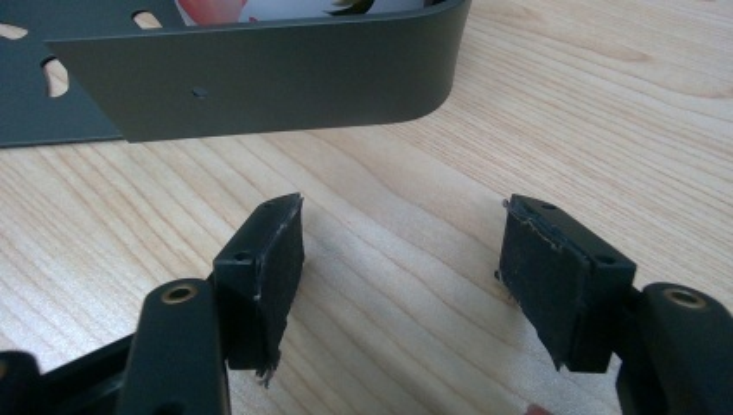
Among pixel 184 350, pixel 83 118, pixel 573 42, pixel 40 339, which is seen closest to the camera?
pixel 184 350

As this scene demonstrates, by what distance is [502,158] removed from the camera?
0.128m

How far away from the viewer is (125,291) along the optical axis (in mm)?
105

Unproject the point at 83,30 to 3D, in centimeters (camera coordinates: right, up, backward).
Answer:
(-12.2, 7.6, -16.1)

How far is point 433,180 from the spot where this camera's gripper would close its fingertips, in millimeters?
23

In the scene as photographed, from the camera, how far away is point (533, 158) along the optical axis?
0.127 metres

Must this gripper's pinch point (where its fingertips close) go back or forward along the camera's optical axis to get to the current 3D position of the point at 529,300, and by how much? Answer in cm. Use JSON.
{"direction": "back", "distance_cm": 3.4}

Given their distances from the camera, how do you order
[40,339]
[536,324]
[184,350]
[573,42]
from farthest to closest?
[573,42], [40,339], [536,324], [184,350]

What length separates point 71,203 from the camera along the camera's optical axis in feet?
0.391

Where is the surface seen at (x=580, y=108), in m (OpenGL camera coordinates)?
(0.079, 0.037, -0.139)

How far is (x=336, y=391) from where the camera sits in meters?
0.093

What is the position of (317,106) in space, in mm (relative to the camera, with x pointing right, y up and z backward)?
(-16, 33, -125)

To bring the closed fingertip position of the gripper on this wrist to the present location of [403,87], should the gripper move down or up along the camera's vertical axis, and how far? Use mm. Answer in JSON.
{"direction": "up", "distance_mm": 46}

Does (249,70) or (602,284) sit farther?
(249,70)

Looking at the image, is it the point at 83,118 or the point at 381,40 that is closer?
the point at 381,40

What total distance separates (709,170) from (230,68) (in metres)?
0.157

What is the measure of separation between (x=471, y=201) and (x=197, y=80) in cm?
9.1

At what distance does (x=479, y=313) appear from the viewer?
0.102m

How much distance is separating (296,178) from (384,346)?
0.195ft

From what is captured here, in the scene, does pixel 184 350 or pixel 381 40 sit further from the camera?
pixel 381 40

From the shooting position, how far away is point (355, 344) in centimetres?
9.8

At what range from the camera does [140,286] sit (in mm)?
106

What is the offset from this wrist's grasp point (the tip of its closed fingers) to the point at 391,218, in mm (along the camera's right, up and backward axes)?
(-1, 3, -4)

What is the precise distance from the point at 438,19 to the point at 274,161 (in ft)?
0.220

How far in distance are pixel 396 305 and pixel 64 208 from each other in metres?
0.108

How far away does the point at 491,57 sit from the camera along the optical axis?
5.99 inches

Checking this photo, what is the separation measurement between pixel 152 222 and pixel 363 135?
74 millimetres
